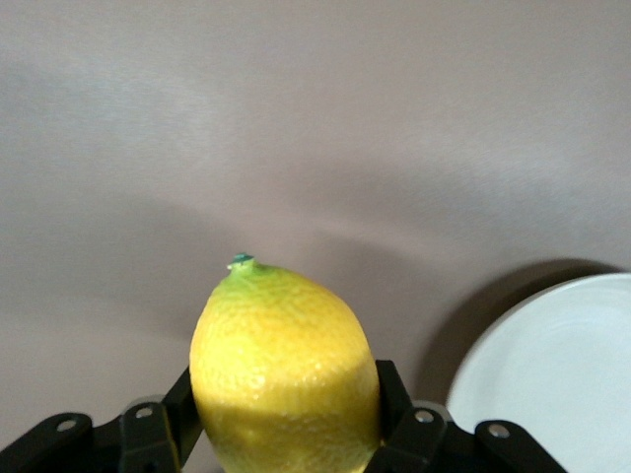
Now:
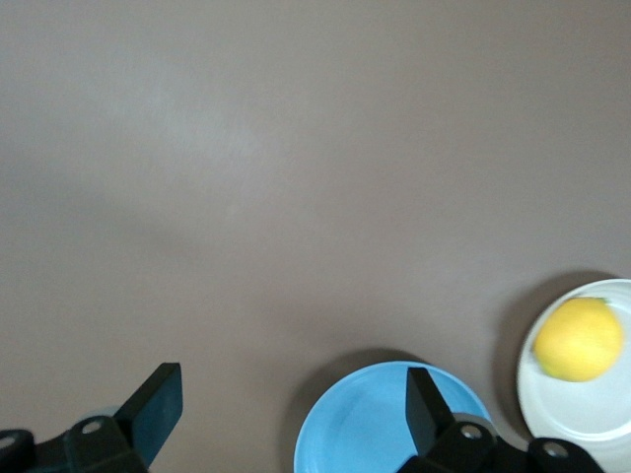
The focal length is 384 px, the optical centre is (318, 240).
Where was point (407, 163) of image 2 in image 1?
[176, 202]
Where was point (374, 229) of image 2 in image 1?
[168, 315]
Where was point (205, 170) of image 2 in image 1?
out of view
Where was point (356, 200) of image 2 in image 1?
[123, 284]
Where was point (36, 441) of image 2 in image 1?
on the gripper
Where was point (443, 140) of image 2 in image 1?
[219, 145]
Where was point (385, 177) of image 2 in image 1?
[151, 237]
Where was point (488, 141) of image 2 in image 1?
[296, 119]
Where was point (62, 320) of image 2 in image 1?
out of view
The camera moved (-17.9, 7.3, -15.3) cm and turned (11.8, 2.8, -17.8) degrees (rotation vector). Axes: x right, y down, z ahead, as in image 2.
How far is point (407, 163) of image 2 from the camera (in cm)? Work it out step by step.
Same point in image 1: (176, 202)
Lens distortion: small
Without the rotation = (176, 202) rotated by (-11.8, -2.8, 17.8) degrees = (163, 235)
Disparity in x = 163 − 407 = -244 px
Pixels from centre = 163 − 318 = -155 px
Depth = (focal length × move right − pixels from centre × move ahead) ÷ disparity = (384 × (-17.9) − (-155) × (-15.3)) ÷ (-244) = (-6873.6 − 2371.5) ÷ (-244) = -9245.1 ÷ (-244) = 37.9 cm
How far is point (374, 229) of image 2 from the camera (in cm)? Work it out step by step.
Same point in image 1: (168, 315)
Lens distortion: small
Without the rotation = (168, 315) rotated by (-11.8, -2.8, 17.8) degrees = (108, 345)
Disparity in x = 108 − 374 = -266 px
Pixels from centre = 108 − 318 = -210 px
Depth = (focal length × move right − pixels from centre × move ahead) ÷ disparity = (384 × (-17.9) − (-210) × (-15.3)) ÷ (-266) = (-6873.6 − 3213) ÷ (-266) = -10086.6 ÷ (-266) = 37.9 cm
